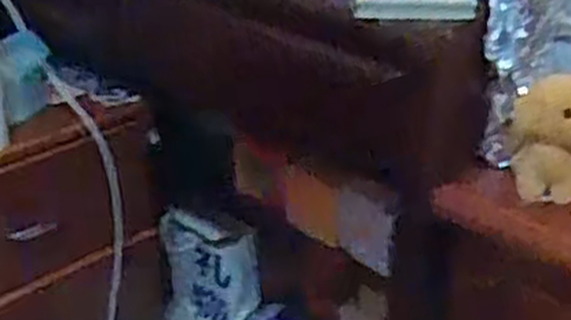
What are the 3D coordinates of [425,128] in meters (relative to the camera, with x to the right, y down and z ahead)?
(0.156, -0.035, 1.013)

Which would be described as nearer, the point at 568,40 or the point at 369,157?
the point at 568,40

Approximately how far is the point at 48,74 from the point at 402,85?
1.701 ft

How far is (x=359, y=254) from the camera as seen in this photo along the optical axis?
4.007 feet

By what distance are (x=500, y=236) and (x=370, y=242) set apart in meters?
0.302

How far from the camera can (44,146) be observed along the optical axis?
117.6 cm

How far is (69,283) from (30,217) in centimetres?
11.6

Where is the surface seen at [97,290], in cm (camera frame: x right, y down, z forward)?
(-26.0, 18.1, 127.0)

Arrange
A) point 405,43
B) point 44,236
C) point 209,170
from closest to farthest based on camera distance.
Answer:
point 405,43 → point 44,236 → point 209,170

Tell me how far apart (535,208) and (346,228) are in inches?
12.66

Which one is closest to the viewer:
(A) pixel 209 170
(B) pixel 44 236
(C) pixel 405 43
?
(C) pixel 405 43

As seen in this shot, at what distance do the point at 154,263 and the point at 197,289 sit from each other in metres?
0.094

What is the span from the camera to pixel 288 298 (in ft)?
5.378

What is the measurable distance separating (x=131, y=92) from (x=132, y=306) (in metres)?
0.422

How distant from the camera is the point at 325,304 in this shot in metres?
1.614

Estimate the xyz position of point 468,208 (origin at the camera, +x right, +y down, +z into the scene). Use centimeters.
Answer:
(19.0, 5.0, 93.9)

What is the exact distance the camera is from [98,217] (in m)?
1.242

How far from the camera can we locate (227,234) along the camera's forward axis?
152.9 cm

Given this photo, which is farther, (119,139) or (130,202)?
(130,202)

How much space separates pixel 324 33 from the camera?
0.929 meters

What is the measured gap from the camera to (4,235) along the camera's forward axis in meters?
1.179

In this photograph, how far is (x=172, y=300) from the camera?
1.546 metres

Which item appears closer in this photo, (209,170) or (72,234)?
(72,234)
